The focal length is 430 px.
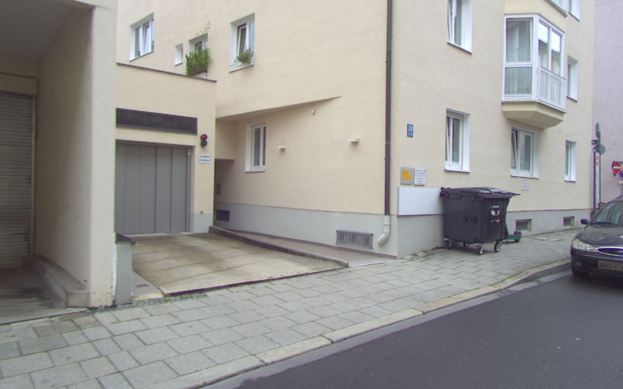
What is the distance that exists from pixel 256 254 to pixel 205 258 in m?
1.08

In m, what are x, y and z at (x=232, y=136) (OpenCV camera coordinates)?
(-2.46, -1.74, 13.41)

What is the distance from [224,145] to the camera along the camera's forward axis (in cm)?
1325

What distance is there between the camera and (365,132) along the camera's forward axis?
30.3ft

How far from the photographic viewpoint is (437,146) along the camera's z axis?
9537 mm

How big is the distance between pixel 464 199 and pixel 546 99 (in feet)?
15.5

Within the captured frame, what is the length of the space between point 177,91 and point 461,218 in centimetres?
730

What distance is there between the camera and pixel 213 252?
8.20 meters

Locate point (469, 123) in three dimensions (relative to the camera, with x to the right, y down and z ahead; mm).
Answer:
(3821, -1645, 10593)

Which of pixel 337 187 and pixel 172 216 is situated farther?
pixel 172 216

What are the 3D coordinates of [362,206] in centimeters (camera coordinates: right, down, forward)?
(108, 24, 931)

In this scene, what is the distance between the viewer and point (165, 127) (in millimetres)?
10525

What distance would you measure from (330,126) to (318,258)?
3.28 m

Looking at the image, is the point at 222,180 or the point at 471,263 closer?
the point at 471,263

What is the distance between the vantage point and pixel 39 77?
26.9 ft

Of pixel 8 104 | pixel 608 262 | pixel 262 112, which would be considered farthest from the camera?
pixel 262 112

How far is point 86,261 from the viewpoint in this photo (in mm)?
5057

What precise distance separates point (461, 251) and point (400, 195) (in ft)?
6.22

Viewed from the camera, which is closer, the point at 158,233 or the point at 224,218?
the point at 158,233

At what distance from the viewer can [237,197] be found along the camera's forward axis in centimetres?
1341

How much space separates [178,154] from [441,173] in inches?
254

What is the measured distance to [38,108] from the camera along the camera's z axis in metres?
8.27

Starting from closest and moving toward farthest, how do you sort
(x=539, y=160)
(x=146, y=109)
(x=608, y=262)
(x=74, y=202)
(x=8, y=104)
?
(x=608, y=262) → (x=8, y=104) → (x=74, y=202) → (x=146, y=109) → (x=539, y=160)
